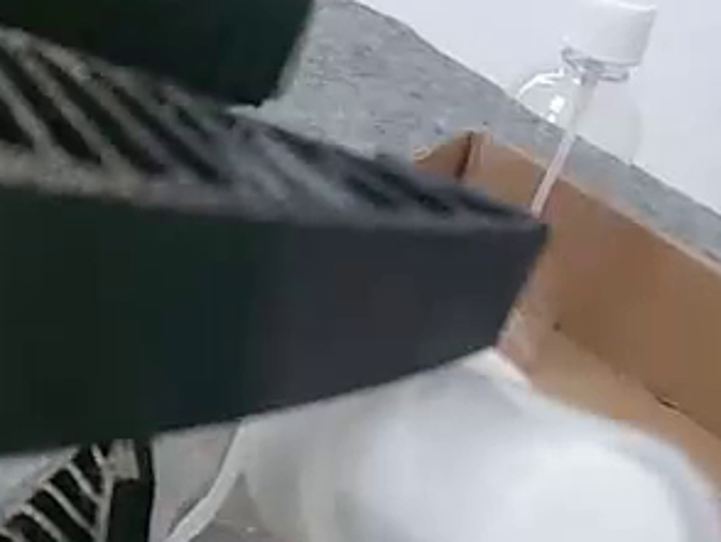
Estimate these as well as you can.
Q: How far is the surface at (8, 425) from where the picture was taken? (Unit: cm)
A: Roughly 6.2 cm.
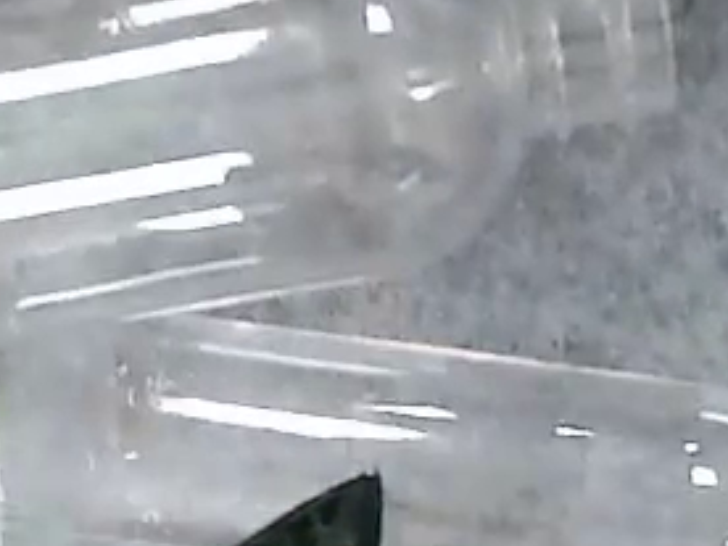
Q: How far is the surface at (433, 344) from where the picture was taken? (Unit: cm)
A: Roughly 15.4 cm.
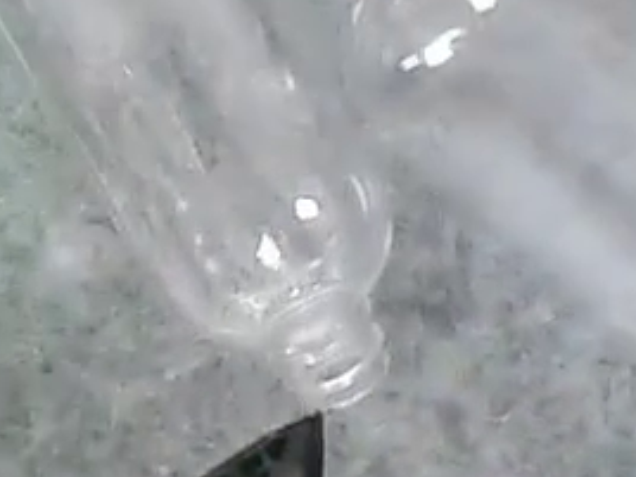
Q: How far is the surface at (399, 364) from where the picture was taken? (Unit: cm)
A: Roughly 21.6 cm.
